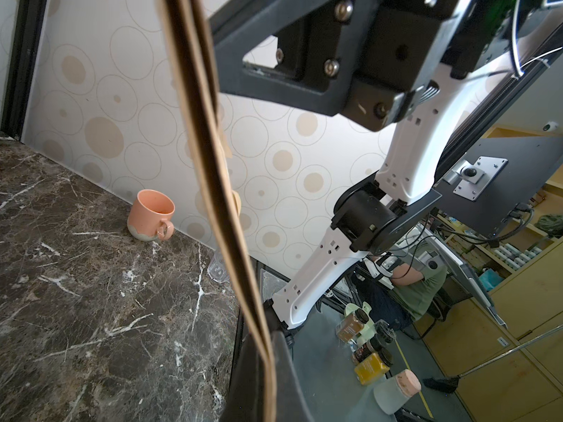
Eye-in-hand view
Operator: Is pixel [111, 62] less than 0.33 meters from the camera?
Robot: no
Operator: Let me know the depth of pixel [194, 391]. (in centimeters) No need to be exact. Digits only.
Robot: 39
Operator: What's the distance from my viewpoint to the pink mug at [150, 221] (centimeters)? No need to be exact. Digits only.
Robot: 53
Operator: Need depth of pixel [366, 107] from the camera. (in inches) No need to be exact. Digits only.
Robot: 5
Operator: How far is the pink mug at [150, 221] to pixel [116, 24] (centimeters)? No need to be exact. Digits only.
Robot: 44
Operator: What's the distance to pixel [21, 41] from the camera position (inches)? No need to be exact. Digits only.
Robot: 20
